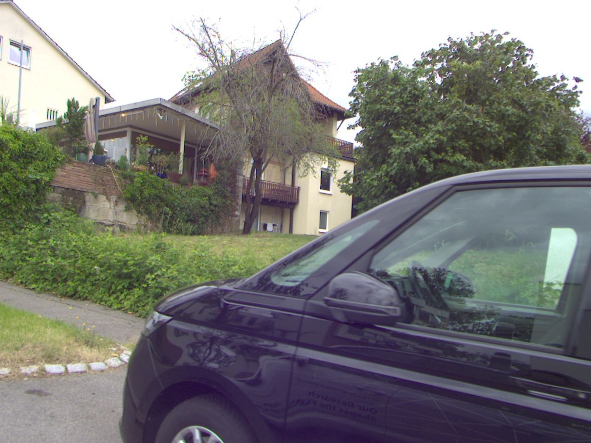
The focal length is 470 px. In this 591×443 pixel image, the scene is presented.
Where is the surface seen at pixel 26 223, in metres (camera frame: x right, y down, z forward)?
(-6.35, 0.05, 10.79)

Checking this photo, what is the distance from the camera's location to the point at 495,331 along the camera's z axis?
3136 mm

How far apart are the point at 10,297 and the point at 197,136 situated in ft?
38.8

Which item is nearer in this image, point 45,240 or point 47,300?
point 47,300

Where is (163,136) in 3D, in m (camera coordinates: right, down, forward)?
(-5.22, -3.21, 18.45)

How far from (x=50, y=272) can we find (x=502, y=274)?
865 centimetres

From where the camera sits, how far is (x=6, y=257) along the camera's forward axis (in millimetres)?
9381

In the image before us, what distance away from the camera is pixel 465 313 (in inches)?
126

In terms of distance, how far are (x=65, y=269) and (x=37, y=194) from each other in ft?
11.3

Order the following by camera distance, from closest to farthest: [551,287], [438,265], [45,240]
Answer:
1. [551,287]
2. [438,265]
3. [45,240]

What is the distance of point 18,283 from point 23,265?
1.27 ft

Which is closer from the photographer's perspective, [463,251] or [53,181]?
[463,251]

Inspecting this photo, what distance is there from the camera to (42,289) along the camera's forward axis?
8612 mm

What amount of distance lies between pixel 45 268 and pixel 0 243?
6.51ft

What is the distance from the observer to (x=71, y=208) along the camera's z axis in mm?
12068

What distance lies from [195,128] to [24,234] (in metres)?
7.93

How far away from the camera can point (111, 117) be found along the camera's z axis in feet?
53.6

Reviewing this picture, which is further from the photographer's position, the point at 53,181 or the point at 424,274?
the point at 53,181

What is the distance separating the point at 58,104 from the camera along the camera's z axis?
2606 centimetres

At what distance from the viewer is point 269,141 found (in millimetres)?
14818

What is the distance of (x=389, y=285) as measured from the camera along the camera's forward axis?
6.07 feet

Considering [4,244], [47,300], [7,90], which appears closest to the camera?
[47,300]

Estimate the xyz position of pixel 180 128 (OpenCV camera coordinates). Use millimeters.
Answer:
(-4300, -3323, 17368)
